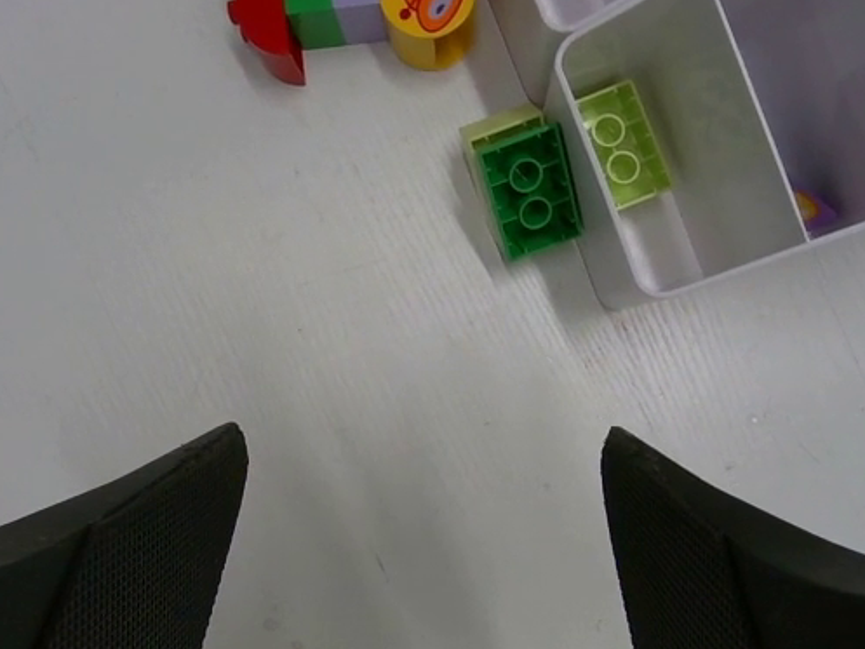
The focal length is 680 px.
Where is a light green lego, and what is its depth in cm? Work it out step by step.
Position in the image: (613, 113)
Endpoints: (603, 89), (646, 199)
Size in the image = sqrt((646 - 603)**2 + (199 - 89)**2) = 118 px
Real size ~ 4.8 cm
Distance from the camera = focal length * real size / size in the image = 680 * 4.8 / 118 = 27.7 cm
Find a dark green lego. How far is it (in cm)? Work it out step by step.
Position in the image: (524, 169)
Endpoints: (492, 204), (569, 179)
Size in the image = sqrt((569 - 492)**2 + (204 - 179)**2) = 81 px
Real size ~ 3.2 cm
Distance from the camera = focal length * real size / size in the image = 680 * 3.2 / 81 = 26.9 cm
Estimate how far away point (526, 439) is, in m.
0.30
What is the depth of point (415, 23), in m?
0.27
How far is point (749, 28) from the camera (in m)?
0.28
